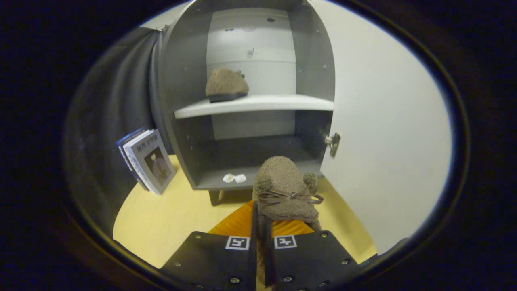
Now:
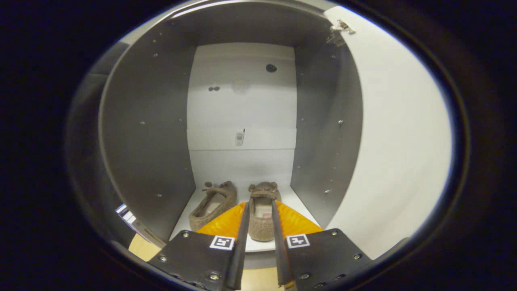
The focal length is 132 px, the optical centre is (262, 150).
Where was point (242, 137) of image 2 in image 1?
[252, 53]
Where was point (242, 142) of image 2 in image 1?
[252, 56]
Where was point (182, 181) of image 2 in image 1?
[200, 82]
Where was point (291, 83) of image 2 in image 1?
[286, 27]
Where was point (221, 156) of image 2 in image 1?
[235, 67]
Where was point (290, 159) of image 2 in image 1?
[293, 71]
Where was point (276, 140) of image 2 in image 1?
[280, 56]
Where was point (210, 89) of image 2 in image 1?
[226, 30]
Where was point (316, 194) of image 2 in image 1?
[318, 77]
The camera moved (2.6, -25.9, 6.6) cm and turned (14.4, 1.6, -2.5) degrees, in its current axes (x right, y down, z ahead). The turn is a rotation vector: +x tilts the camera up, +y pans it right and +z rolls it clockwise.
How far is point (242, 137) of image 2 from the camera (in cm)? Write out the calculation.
Match in image 1: (252, 53)
Lens distortion: too large to triangulate
Depth by eye ≈ 37.8 cm
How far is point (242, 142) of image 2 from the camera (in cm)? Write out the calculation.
Match in image 1: (252, 56)
Lens distortion: too large to triangulate
Depth by eye ≈ 38.1 cm
